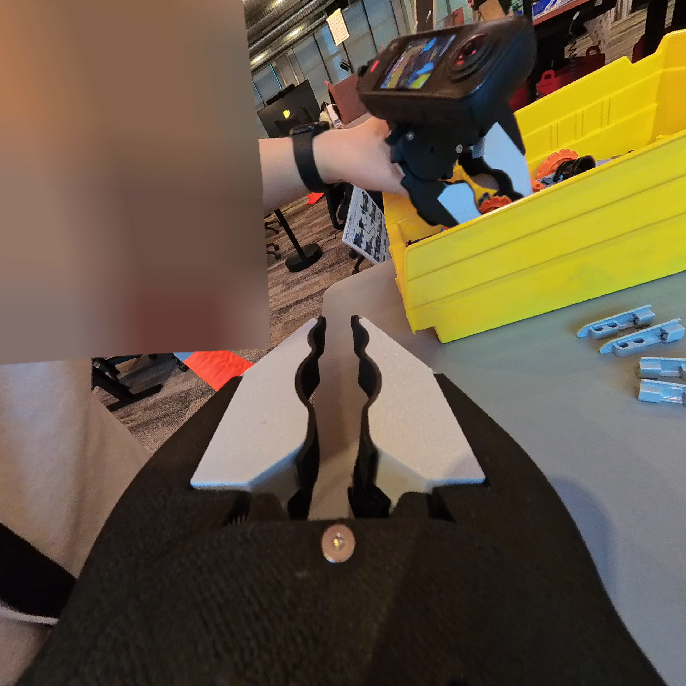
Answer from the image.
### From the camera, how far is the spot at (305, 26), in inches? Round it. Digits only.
197

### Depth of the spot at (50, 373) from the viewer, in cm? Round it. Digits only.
21

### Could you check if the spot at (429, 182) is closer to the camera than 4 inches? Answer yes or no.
no

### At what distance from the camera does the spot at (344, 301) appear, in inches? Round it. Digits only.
15

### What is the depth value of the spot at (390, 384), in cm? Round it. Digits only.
9

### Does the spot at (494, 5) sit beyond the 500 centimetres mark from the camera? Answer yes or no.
no

